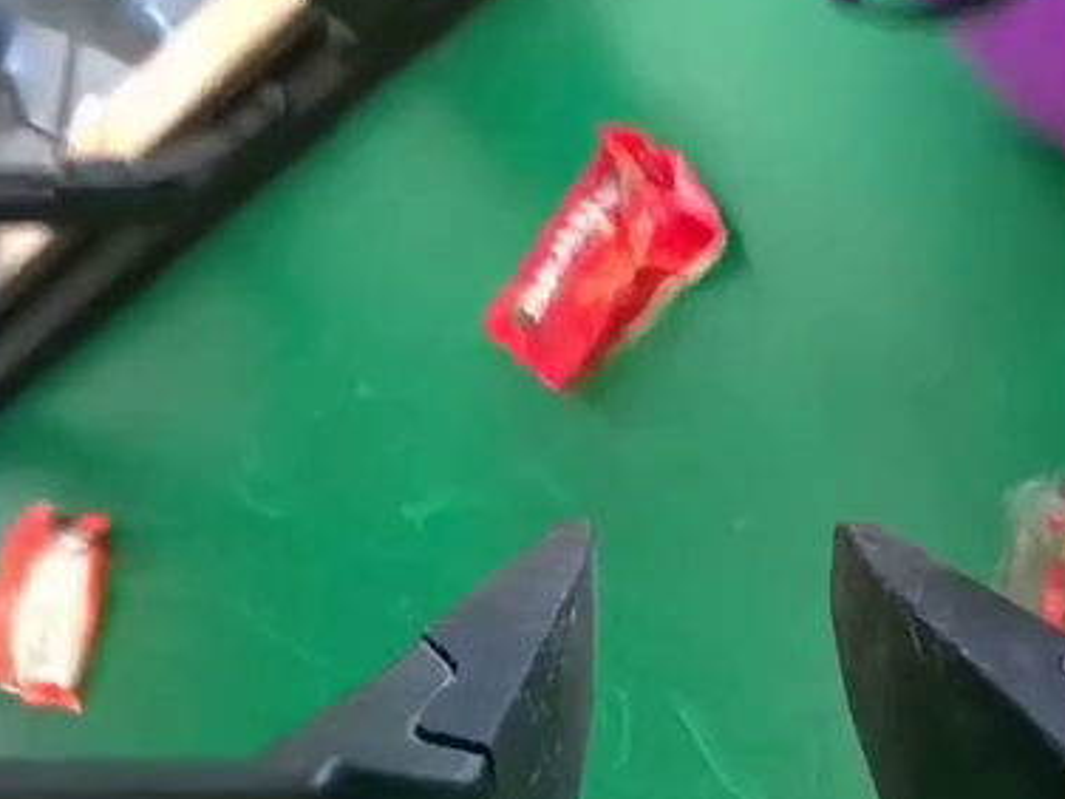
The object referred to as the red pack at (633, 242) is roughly 7.8 centimetres long.
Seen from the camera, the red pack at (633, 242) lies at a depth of 27.2 centimetres.
